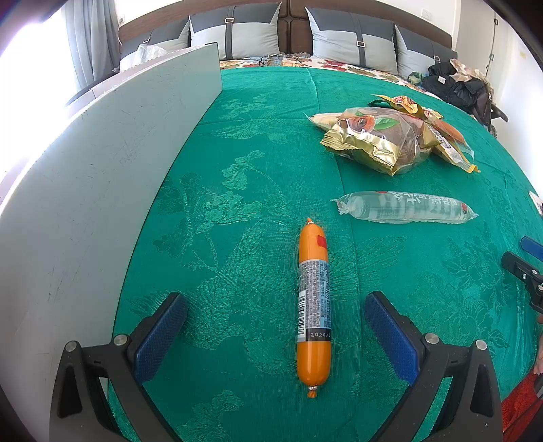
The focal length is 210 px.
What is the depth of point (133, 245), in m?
0.13
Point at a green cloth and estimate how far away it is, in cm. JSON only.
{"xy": [217, 240], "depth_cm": 13.7}
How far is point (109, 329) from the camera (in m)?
0.09
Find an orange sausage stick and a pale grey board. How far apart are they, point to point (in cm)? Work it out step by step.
Orange sausage stick: pixel (314, 352), depth ≈ 8.4 cm
Pale grey board: pixel (123, 138), depth ≈ 10.6 cm
Difference across the image ≈ 17.1 cm
Depth difference = 10.6 - 8.4 = 2.2 cm
Straight-line distance = √(difference across the image² + depth difference²) = √(17.1² + 2.2²) = 17.2 cm
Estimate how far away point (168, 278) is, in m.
0.12
